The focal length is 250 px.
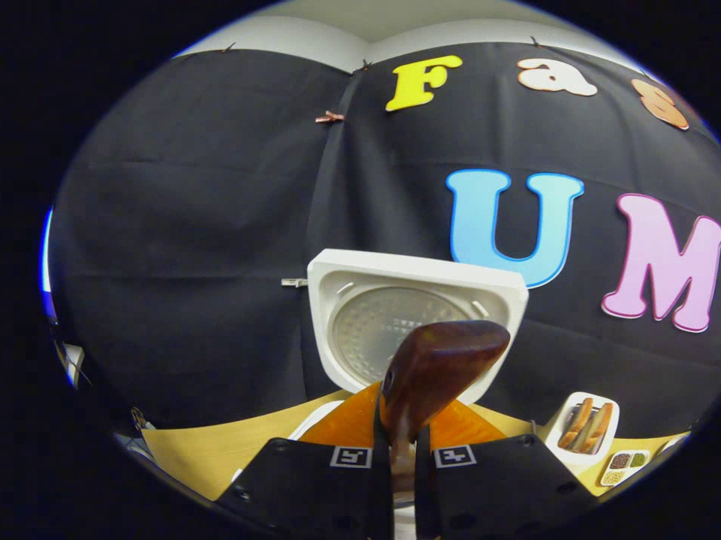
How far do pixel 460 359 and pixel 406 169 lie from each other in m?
0.670

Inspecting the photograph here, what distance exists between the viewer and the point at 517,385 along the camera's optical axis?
0.427 meters

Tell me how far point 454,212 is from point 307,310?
2.101 feet

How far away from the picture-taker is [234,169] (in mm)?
668

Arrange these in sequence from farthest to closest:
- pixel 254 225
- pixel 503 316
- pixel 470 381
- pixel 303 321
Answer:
1. pixel 303 321
2. pixel 254 225
3. pixel 503 316
4. pixel 470 381

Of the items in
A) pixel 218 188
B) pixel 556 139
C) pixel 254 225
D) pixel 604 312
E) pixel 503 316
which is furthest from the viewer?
pixel 254 225

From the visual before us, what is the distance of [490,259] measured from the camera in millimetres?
486

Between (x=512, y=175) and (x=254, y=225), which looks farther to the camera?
(x=254, y=225)

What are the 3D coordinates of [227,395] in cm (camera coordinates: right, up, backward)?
(-53.9, -53.0, -70.0)

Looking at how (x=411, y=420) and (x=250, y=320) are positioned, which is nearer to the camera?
(x=411, y=420)

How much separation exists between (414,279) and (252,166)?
0.783m

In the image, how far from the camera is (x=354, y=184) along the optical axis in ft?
2.403

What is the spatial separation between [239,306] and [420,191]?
71.9cm

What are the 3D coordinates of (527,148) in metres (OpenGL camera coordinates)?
(0.370, 0.333, -0.388)

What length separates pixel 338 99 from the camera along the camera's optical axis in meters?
0.781

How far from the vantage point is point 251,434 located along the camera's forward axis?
0.327 m

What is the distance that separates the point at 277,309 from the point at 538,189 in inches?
36.41

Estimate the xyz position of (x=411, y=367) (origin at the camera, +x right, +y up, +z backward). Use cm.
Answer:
(1.5, -3.4, -6.8)

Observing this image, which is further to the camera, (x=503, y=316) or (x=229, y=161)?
(x=229, y=161)

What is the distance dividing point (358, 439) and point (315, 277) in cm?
20.1

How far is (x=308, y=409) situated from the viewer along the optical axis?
44.6 centimetres

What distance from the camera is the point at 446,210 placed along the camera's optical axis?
57.5 cm

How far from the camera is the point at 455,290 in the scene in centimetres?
21.8
